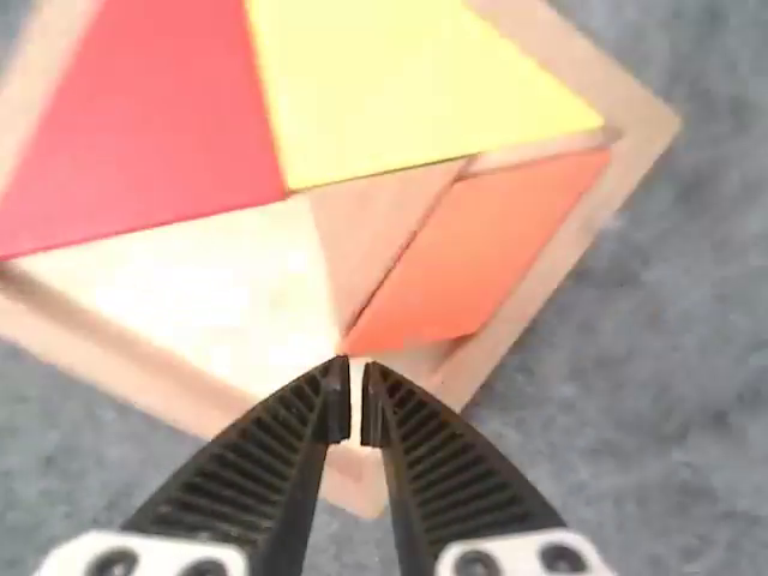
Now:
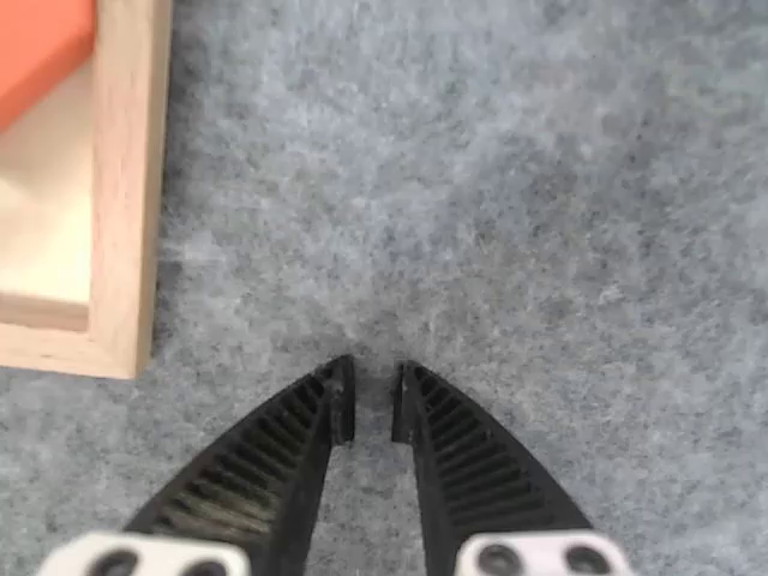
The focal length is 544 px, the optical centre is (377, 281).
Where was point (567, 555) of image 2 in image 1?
on the gripper
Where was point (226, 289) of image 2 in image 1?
hidden
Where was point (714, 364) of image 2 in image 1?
out of view
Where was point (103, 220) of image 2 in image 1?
hidden
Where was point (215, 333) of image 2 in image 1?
hidden
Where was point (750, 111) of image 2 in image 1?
out of view
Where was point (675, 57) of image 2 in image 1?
out of view
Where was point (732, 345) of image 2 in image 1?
out of view
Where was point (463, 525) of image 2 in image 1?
on the gripper
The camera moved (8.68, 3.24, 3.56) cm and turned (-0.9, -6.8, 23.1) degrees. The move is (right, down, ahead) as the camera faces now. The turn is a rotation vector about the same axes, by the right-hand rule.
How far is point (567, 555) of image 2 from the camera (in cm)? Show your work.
Match in image 1: it moves with the camera, so can't triangulate
Depth by eye ≈ 7.4 cm
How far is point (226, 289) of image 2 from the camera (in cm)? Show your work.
Match in image 1: hidden, so can't triangulate
Depth by eye ≈ 11.3 cm
